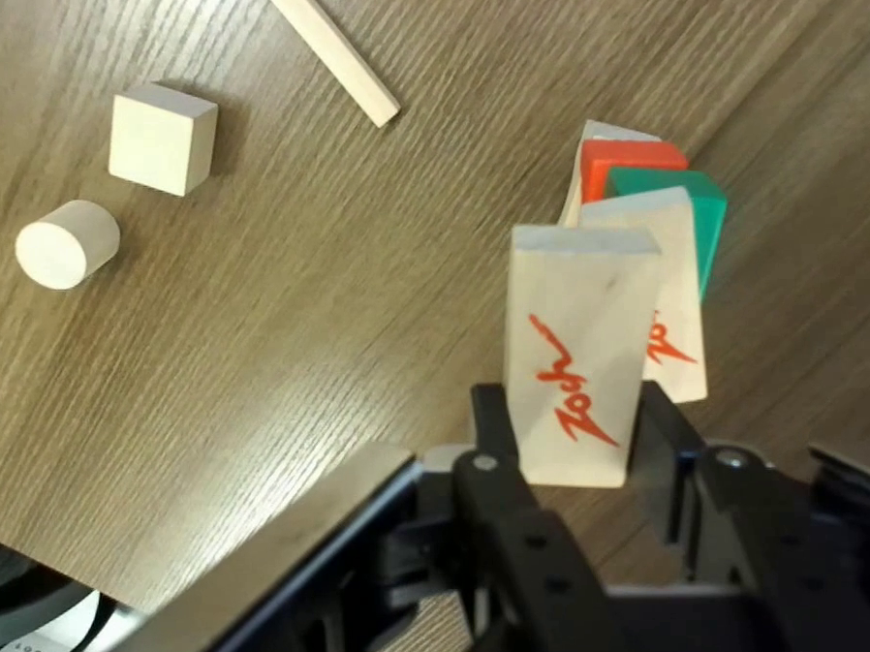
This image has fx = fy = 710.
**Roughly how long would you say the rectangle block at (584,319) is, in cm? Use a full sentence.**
The real-world length of the rectangle block at (584,319) comes to approximately 6.1 cm.

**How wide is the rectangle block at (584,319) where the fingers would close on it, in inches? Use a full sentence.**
From the image, the width of the rectangle block at (584,319) is estimated at 1.2 in.

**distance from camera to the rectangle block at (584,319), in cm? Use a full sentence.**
The rectangle block at (584,319) has a depth from the camera of 15.1 cm.

